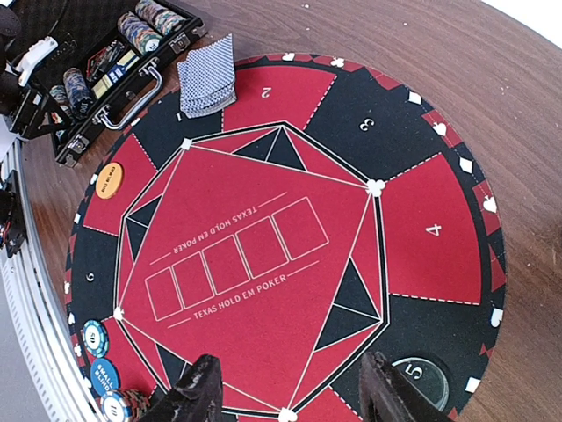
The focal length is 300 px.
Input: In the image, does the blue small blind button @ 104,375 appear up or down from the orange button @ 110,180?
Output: down
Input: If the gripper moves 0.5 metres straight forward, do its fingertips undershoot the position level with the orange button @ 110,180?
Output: no
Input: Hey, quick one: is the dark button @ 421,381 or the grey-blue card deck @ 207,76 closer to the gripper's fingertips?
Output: the dark button
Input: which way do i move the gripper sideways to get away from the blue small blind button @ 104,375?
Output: right
